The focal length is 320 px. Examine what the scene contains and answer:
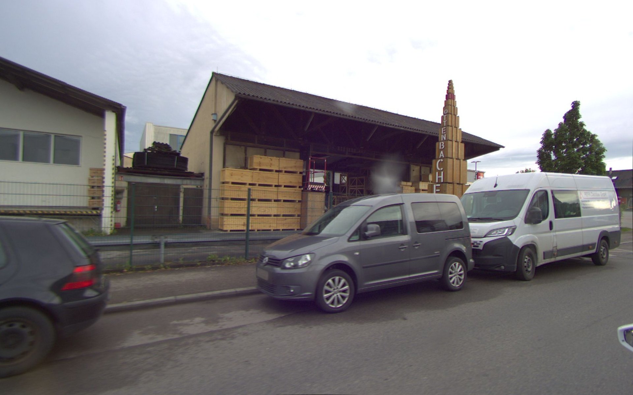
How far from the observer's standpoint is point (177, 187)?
55.0 feet

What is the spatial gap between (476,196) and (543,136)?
801 inches

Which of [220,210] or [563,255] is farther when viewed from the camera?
[220,210]

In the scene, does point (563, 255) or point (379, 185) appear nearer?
point (563, 255)

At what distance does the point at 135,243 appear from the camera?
709 cm

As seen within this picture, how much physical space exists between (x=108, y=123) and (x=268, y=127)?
24.0ft

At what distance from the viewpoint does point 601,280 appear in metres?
6.74

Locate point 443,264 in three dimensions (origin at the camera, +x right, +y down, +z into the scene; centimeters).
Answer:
(232, 117, 606)

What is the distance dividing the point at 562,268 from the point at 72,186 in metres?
17.6

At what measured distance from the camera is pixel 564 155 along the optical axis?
23.4m

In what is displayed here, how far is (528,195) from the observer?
24.5 ft

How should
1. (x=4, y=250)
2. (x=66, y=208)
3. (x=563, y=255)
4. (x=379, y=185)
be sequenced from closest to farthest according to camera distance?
(x=4, y=250)
(x=563, y=255)
(x=66, y=208)
(x=379, y=185)

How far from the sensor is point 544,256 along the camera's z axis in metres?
7.60

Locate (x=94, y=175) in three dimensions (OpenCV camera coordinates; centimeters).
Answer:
(-974, -101, 1409)

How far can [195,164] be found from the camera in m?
18.6

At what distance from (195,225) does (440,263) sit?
1363cm

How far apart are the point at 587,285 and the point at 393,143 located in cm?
1632

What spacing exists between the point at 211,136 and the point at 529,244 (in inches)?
532

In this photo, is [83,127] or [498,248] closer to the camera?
[498,248]

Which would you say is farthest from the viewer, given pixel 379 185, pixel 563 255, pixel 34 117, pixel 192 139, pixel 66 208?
pixel 379 185

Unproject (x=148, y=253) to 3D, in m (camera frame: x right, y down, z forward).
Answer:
(-4.29, 1.30, 8.20)

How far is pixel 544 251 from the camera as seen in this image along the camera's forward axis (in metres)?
7.56

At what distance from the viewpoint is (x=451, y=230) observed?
6.18 metres
